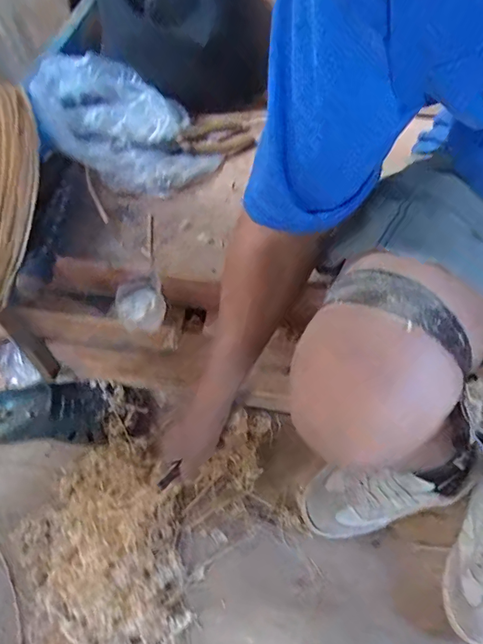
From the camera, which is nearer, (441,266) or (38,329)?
(441,266)

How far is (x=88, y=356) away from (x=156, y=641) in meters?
0.359

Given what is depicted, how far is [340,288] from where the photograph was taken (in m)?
0.316

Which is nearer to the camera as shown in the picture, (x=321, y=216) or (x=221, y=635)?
(x=321, y=216)

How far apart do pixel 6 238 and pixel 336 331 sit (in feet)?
1.065

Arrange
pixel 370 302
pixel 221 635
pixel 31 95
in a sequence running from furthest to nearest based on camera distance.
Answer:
pixel 221 635
pixel 31 95
pixel 370 302

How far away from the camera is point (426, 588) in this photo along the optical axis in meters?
0.554

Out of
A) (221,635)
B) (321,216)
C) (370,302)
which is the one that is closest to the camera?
(370,302)

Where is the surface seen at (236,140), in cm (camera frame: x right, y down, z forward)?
(-0.7, -25.5, 58.4)

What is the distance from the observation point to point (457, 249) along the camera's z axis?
30.9 centimetres

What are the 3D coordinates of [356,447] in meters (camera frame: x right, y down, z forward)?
(0.076, 0.083, 0.275)

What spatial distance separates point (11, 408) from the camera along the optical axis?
647 millimetres

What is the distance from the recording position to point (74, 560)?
1.669 feet

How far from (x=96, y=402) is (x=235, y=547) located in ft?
0.949

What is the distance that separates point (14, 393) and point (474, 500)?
2.279 feet

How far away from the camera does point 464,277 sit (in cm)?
30.8

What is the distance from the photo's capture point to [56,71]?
0.513 metres

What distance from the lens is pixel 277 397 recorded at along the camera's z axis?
61.8 centimetres

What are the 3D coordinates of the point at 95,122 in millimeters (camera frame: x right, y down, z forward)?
(-180, -245, 511)

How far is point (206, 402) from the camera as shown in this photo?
431mm

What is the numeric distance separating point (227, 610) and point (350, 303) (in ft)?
1.499

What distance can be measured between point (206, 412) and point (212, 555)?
9.86 inches
